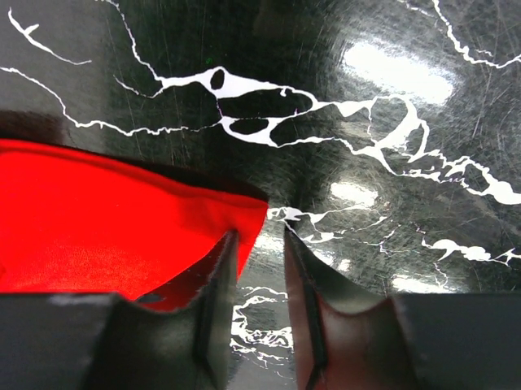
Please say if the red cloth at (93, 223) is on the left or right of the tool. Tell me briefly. Relative to the gripper, the red cloth at (93, 223) is on the left.
